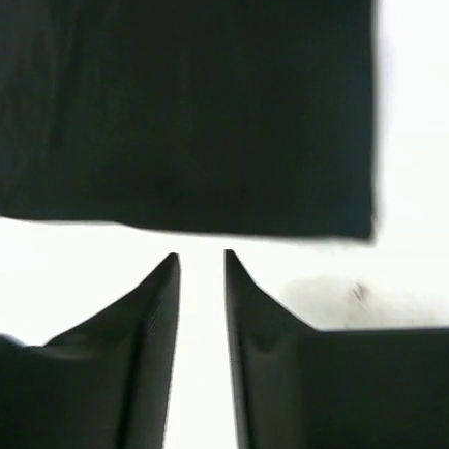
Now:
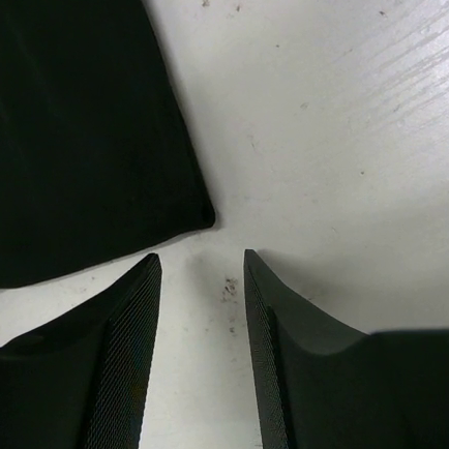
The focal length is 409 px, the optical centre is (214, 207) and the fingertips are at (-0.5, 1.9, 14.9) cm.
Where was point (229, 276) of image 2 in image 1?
[360, 282]
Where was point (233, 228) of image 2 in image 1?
[382, 246]
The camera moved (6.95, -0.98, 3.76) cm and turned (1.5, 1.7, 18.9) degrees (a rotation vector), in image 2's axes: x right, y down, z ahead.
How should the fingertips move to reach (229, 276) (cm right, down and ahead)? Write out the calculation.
Match in image 1: (360, 282)
Lens distortion: small
Without the rotation = (360, 282) rotated by (-1.5, -1.7, -18.9) degrees = (365, 243)
Shift in x = 365 − 229 = 136 px
Pixels from centre = 365 − 214 = 151 px
Depth = (focal length × move right − pixels from centre × move ahead) ÷ shift = (409 × 6.95 − 151 × 3.76) ÷ 136 = (2842.55 − 567.76) ÷ 136 = 2274.79 ÷ 136 = 16.7 cm
Right of the camera = (x − centre x) × depth ÷ focal length = (229 − 214) × 16.7 ÷ 409 = 0.6 cm
Down from the camera = (y − centre y) × depth ÷ focal length = (276 − 207) × 16.7 ÷ 409 = 2.8 cm
Offset = (right, down, depth) − fingertips = (0.6, 2.8, 16.7) − (-0.5, 1.9, 14.9) = (1.1, 0.9, 1.8) cm
Between the fingers? no
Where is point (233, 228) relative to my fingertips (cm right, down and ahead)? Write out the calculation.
Match in image 1: (382, 246)
Lens distortion: small
Without the rotation = (382, 246) rotated by (-1.5, -1.7, -18.9) degrees = (374, 202)
Shift in x = 374 − 233 = 141 px
Pixels from centre = 374 − 214 = 160 px
Depth = (focal length × move right − pixels from centre × move ahead) ÷ shift = (409 × 6.95 − 160 × 3.76) ÷ 141 = (2842.55 − 601.6) ÷ 141 = 2240.95 ÷ 141 = 15.9 cm
Right of the camera = (x − centre x) × depth ÷ focal length = (233 − 214) × 15.9 ÷ 409 = 0.7 cm
Down from the camera = (y − centre y) × depth ÷ focal length = (228 − 207) × 15.9 ÷ 409 = 0.8 cm
Offset = (right, down, depth) − fingertips = (0.7, 0.8, 15.9) − (-0.5, 1.9, 14.9) = (1.2, -1.1, 1.0) cm
Between the fingers? maybe
